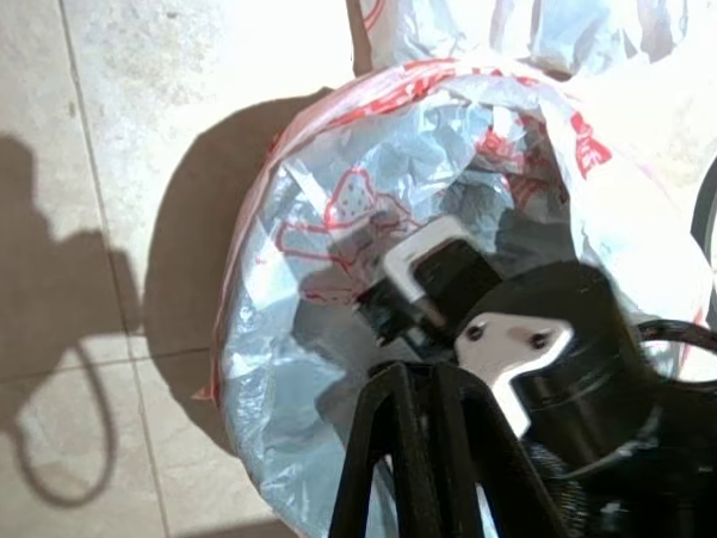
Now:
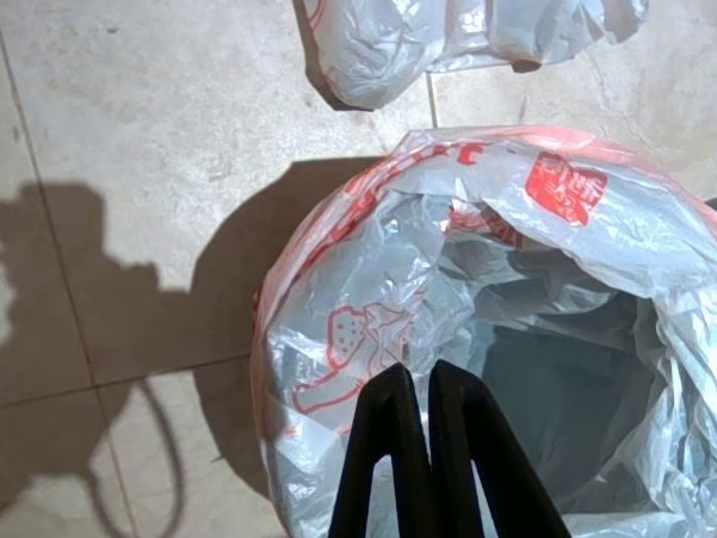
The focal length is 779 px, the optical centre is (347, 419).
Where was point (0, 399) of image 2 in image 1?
[39, 365]
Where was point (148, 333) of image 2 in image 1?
[186, 310]
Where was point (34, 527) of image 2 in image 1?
[63, 492]
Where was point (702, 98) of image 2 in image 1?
[716, 118]
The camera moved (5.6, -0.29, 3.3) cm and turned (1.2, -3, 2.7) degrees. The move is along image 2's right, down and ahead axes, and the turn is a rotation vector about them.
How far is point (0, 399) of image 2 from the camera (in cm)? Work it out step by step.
Same point in image 1: (39, 365)
Lens distortion: small
Without the rotation = (39, 365) rotated by (-1.2, 3, -2.7) degrees = (84, 396)
Parallax in x = 84 − 0 = 84 px
Pixels from centre = 84 − 347 = -263 px
Depth = (focal length × move right − pixels from centre × move ahead) ÷ parallax = (779 × 5.6 − (-263) × 3.3) ÷ 84 = (4362.4 − (-867.9)) ÷ 84 = 5230.3 ÷ 84 = 62.3 cm
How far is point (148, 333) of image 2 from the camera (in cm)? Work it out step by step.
Same point in image 1: (186, 310)
Lens distortion: small
Without the rotation = (186, 310) rotated by (-1.2, 3, -2.7) degrees = (224, 334)
Parallax in x = 224 − 148 = 76 px
Pixels from centre = 224 − 347 = -123 px
Depth = (focal length × move right − pixels from centre × move ahead) ÷ parallax = (779 × 5.6 − (-123) × 3.3) ÷ 76 = (4362.4 − (-405.9)) ÷ 76 = 4768.3 ÷ 76 = 62.7 cm
